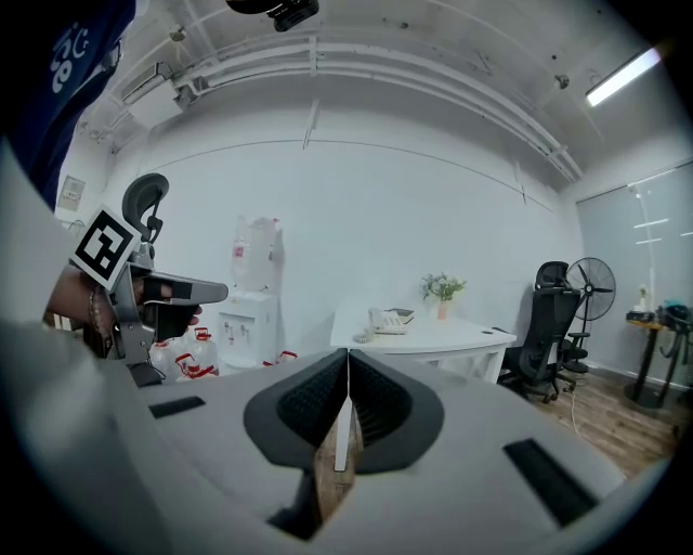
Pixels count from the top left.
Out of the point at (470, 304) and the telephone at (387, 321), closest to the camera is the telephone at (387, 321).
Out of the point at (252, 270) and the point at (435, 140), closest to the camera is the point at (252, 270).
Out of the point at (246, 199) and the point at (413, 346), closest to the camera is the point at (413, 346).
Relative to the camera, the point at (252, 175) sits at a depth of one hundred fourteen centimetres.
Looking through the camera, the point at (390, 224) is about one hundred sixteen centimetres away.
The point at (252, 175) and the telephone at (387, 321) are one hundred forty-nine centimetres apart.
